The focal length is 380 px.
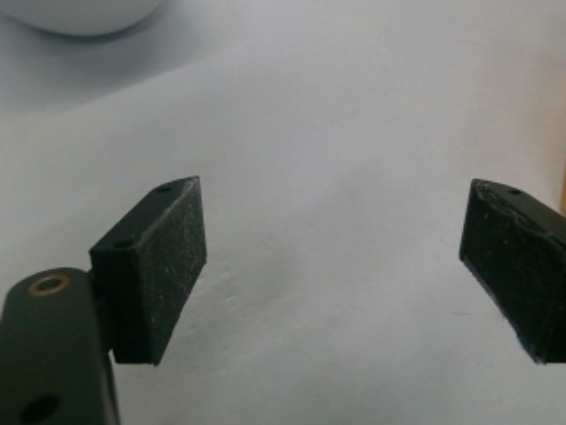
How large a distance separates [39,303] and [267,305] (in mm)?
82

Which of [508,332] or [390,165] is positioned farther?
[390,165]

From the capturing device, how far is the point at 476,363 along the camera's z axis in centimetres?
13.7

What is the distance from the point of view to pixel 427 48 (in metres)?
0.195

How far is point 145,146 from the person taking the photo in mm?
161

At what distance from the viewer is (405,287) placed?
5.75 inches

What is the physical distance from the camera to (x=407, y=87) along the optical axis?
0.184m

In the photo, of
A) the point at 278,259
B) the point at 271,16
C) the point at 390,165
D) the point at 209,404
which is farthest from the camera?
the point at 271,16

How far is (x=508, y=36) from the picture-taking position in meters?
0.205

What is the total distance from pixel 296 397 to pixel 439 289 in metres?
0.068

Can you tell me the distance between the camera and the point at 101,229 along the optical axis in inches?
5.81

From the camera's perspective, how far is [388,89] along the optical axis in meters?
0.182

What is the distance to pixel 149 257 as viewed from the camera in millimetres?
78

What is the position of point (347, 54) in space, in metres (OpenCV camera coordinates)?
(0.032, -0.079, 0.188)

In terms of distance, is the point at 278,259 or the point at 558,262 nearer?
the point at 558,262

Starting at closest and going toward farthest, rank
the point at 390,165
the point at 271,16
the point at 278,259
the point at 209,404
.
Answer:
the point at 209,404
the point at 278,259
the point at 390,165
the point at 271,16

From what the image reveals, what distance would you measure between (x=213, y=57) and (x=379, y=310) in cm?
13.4

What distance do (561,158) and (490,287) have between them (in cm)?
13.1

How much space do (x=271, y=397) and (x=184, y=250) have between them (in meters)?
0.065

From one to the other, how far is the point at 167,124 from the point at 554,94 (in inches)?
7.78

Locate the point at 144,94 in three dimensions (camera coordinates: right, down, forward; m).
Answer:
(-0.060, -0.051, 0.170)

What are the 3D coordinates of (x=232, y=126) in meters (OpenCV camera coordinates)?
(-0.021, -0.037, 0.167)

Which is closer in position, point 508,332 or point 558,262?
point 558,262
